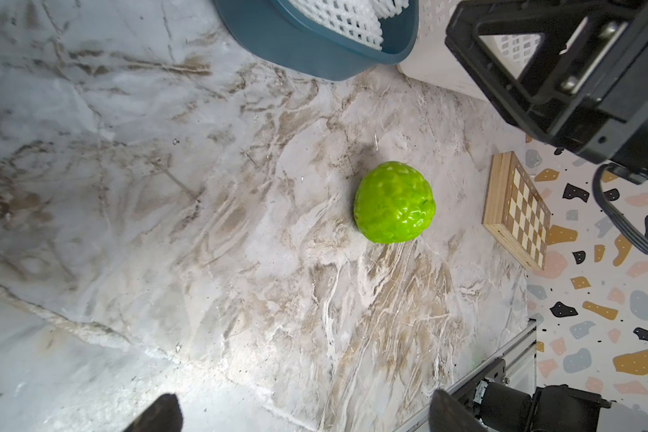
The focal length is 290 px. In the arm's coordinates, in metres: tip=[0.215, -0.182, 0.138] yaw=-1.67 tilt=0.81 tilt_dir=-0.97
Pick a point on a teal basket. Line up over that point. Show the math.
Teal basket: at (269, 26)
Spot straight below the gripper: (188, 327)
Offset right in the picture ≈ 0.035 m
Offset up in the picture ≈ 0.180 m
Picture right, in the arm's axes = (cos(yaw), sin(yaw)) = (cos(-1.67), sin(-1.67)) = (-0.099, -0.995)
Picture up, in the arm's axes = (-sin(yaw), cos(yaw)) = (0.995, -0.099)
Move = offset right × picture right + offset up × picture up = 0.035 × (-0.099, -0.995) + 0.180 × (0.995, -0.099) = (0.176, -0.053) m
Goal = tip + move = (0.215, -0.182) + (0.176, -0.053) = (0.391, -0.235) m
Distance to move = √(0.176² + (-0.053)²) = 0.184 m
Already lined up (within 0.02 m)? 0.184 ≥ 0.02, so no
